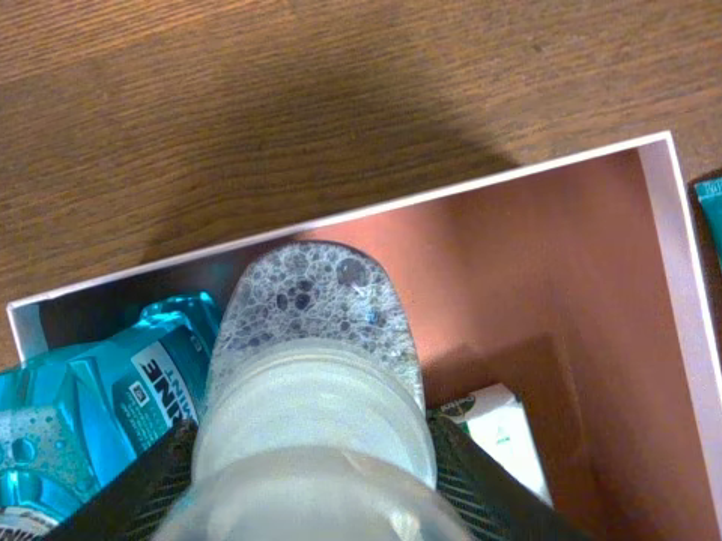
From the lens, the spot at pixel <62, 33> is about 8.4in away.
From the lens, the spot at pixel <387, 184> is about 9.0in away.
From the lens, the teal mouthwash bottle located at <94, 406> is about 4.1in away.
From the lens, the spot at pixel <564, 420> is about 9.5in away.
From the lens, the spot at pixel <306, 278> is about 4.2in away.
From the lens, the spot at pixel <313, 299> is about 4.1in away.
